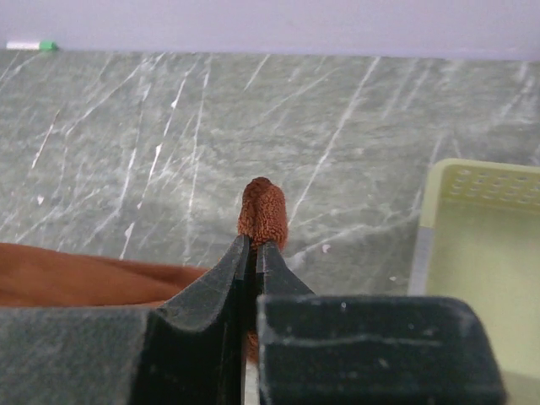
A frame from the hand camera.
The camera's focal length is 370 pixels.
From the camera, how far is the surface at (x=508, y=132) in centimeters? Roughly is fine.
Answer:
39
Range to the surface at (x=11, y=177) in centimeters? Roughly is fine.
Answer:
58
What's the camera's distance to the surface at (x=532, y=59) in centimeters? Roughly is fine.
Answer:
40
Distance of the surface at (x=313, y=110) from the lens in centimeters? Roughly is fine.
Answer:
46
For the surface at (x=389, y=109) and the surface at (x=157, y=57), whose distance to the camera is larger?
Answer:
surface at (x=157, y=57)
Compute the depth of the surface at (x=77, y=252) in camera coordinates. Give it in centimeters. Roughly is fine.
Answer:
50
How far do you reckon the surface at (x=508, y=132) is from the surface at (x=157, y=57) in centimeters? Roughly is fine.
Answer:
49
